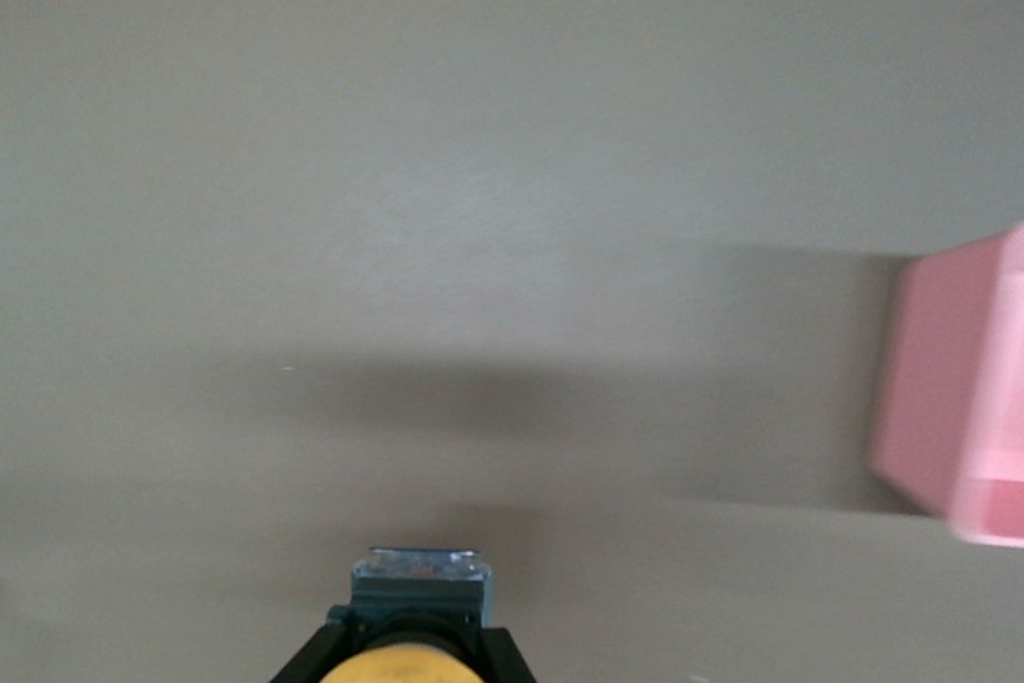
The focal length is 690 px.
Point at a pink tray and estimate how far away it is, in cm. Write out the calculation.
Position in the image: (947, 448)
Edge pixels: (947, 252), (947, 519)
Apparent span = 519 - 252 = 267 px
Real span ≈ 10.0 cm
Depth = focal length × real span / apparent span = 690 × 10.0 / 267 = 25.8 cm
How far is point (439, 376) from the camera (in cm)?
29.9
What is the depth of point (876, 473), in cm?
30.1
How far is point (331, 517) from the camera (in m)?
0.31
